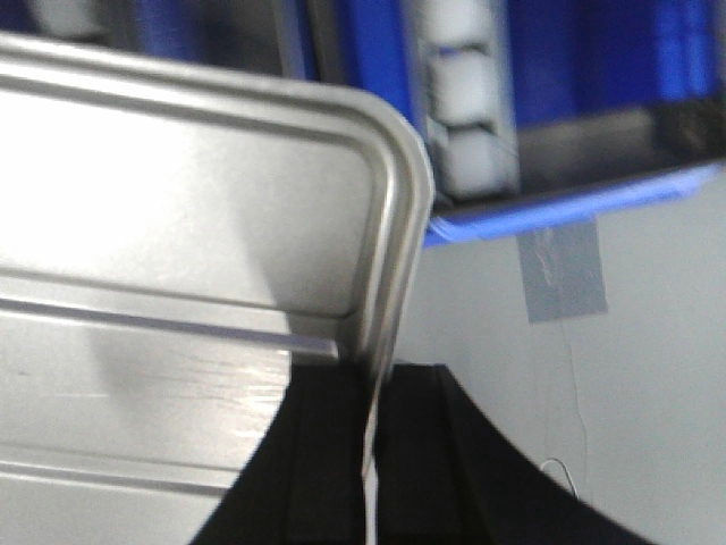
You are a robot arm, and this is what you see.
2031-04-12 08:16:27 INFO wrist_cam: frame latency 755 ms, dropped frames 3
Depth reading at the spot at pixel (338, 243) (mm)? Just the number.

123

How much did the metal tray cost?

I can't tell the tray's price from the photo.

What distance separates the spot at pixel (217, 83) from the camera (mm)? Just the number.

112

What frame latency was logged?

The logged frame latency was 755 ms.

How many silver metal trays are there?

Just one.

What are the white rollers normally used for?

They let items slide or roll along easily.

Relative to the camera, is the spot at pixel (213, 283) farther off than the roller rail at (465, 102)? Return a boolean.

False

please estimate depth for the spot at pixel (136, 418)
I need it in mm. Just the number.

139

